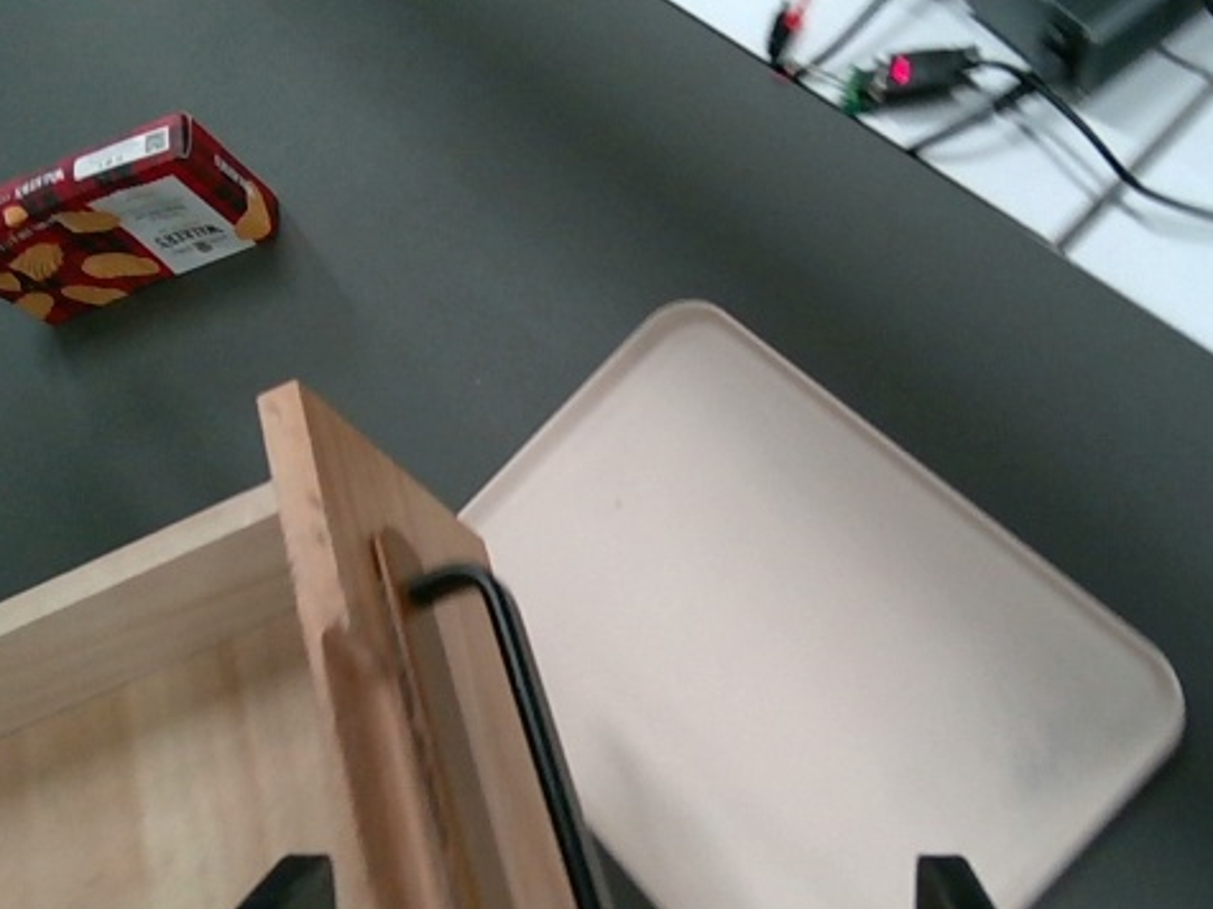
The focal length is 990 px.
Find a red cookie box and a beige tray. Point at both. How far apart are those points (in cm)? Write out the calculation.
Red cookie box: at (134, 213), depth ≈ 67.8 cm
Beige tray: at (821, 680), depth ≈ 53.5 cm
Offset across the image ≈ 54.7 cm
Depth offset = 67.8 - 53.5 = 14.3 cm
Distance = √(offset across the image² + depth offset²) = √(54.7² + 14.3²) = 56.5 cm
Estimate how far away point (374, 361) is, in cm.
67.6
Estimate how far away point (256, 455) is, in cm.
68.2
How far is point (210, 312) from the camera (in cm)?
72.9
